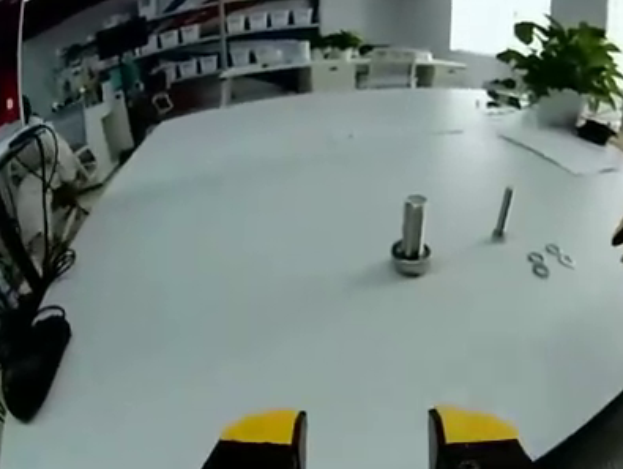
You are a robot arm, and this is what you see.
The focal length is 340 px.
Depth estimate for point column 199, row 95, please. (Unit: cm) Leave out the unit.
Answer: 432.2
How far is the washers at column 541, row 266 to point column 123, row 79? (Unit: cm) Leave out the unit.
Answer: 409.1
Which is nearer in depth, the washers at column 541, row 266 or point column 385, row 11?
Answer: washers at column 541, row 266
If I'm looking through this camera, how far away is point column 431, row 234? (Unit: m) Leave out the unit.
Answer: 0.331
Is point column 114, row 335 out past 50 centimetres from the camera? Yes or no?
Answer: No
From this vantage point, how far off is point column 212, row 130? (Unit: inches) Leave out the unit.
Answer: 31.6
